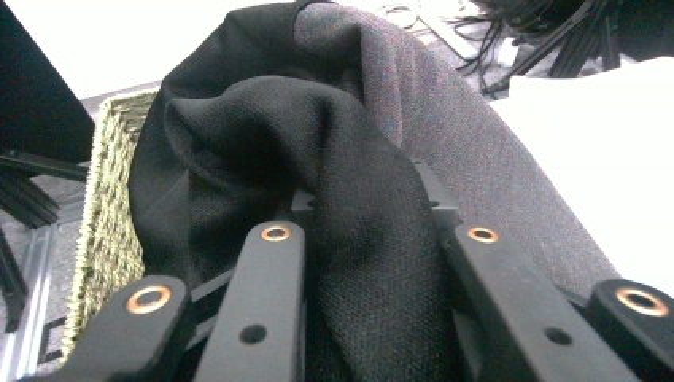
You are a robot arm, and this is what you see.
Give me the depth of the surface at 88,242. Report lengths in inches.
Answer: 8.7 inches
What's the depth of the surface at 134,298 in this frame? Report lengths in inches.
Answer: 2.4 inches
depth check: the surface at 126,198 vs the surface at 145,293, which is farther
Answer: the surface at 126,198
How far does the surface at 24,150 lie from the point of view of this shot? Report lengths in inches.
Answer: 38.2 inches
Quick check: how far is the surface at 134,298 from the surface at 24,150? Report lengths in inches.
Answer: 49.3 inches
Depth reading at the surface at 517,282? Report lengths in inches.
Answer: 2.4 inches
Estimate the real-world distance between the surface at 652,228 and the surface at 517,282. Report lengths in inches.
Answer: 15.6 inches
